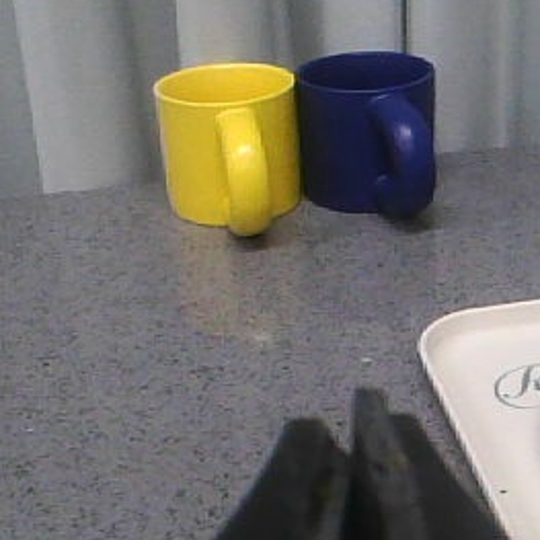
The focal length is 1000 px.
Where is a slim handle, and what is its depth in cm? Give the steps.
Pixel: (237, 126)
Opposite edges: (238, 110), (253, 234)
Size in the image = √((253 − 238)² + (234 − 110)²) = 125 px
Real size ≈ 7.3 cm
Distance = focal length × real size / size in the image = 1000 × 7.3 / 125 = 58.4 cm
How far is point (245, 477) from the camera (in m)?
0.409
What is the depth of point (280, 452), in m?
0.105
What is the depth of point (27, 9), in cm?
63.8
